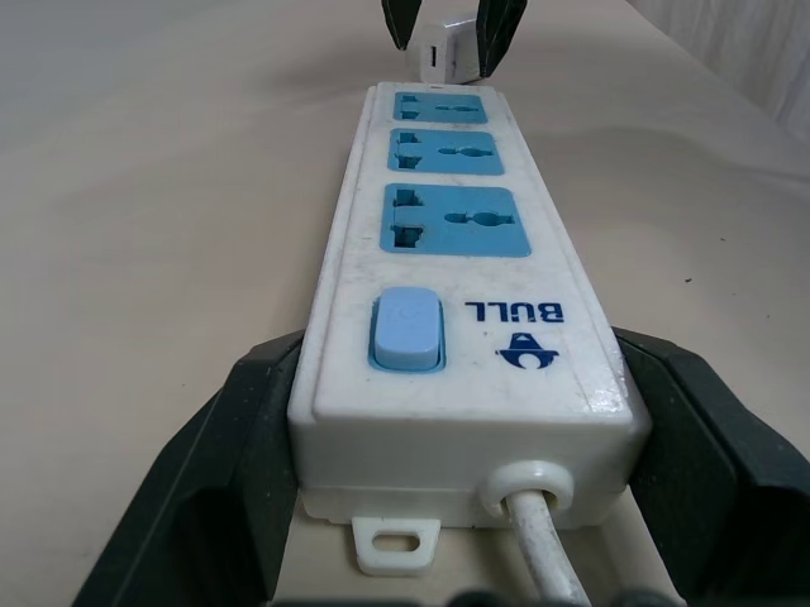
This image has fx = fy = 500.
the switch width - 1.1 cm.
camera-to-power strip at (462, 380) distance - 7.9 cm.
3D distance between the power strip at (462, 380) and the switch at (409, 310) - 1.5 cm.
